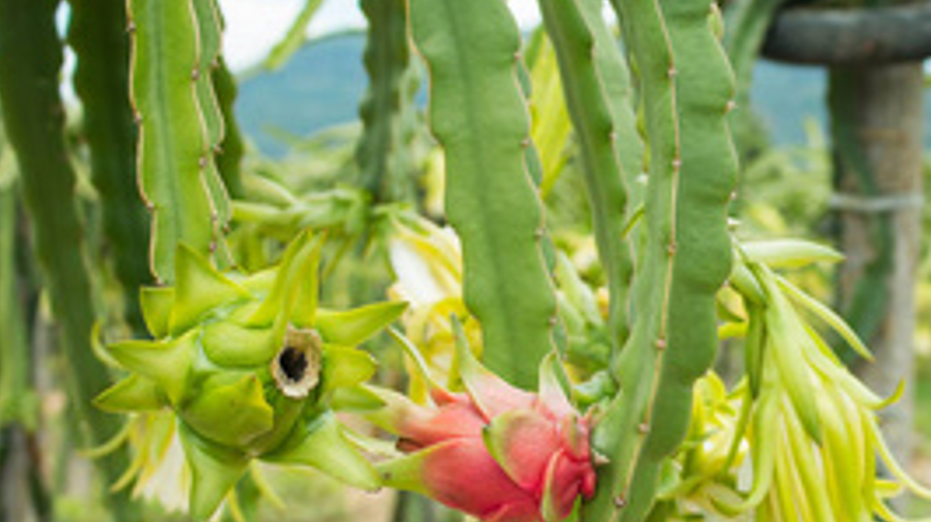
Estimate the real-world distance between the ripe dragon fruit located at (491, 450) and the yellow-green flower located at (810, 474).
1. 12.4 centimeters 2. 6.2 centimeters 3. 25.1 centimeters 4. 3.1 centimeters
3
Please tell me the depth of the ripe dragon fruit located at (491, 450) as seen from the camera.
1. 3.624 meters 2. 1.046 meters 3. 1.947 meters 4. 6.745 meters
2
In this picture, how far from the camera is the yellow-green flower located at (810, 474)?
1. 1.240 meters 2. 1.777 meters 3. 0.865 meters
1
